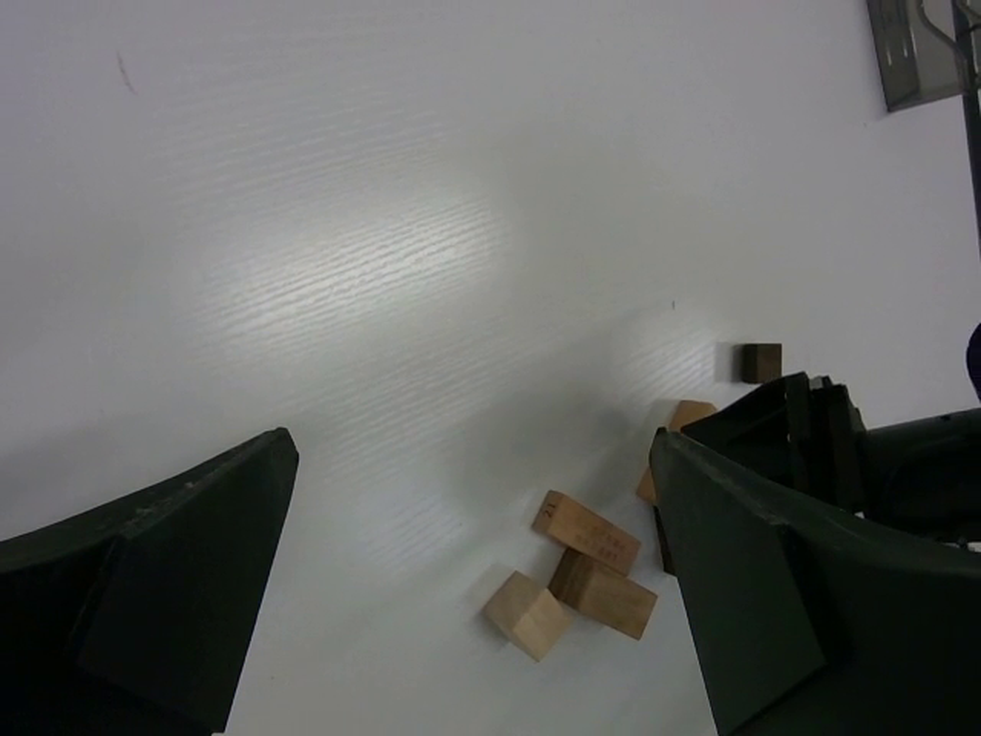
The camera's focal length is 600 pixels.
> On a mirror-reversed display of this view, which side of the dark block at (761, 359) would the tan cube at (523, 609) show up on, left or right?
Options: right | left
right
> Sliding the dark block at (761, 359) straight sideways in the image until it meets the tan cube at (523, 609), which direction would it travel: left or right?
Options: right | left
left
